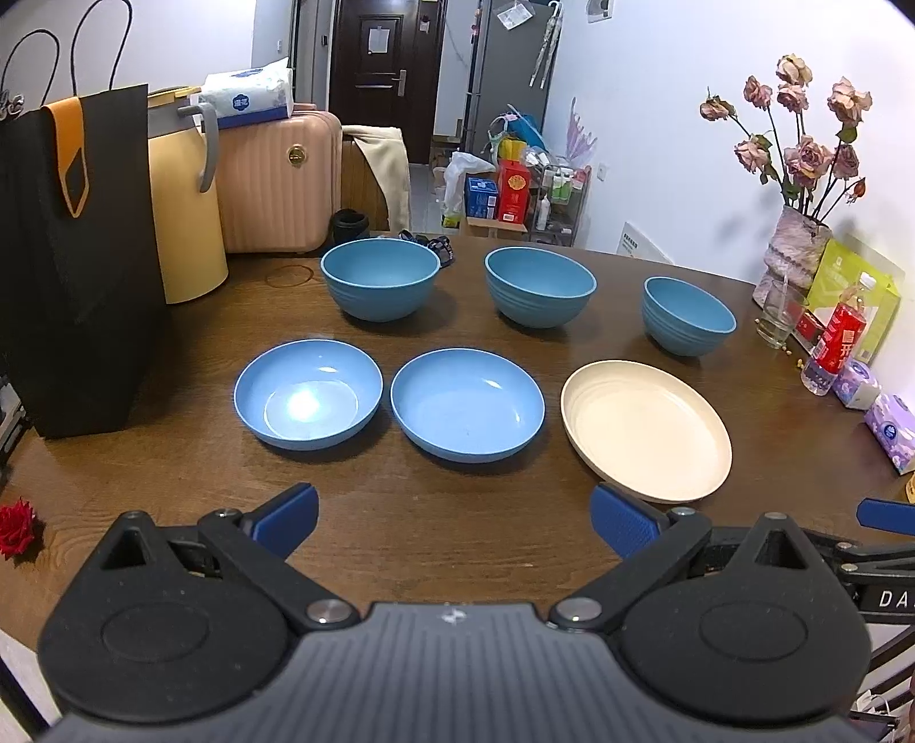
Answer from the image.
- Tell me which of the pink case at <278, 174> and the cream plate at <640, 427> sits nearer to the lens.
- The cream plate.
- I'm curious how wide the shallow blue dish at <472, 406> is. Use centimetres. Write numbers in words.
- Fourteen centimetres.
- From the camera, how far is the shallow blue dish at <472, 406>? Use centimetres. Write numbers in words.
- Forty-two centimetres.
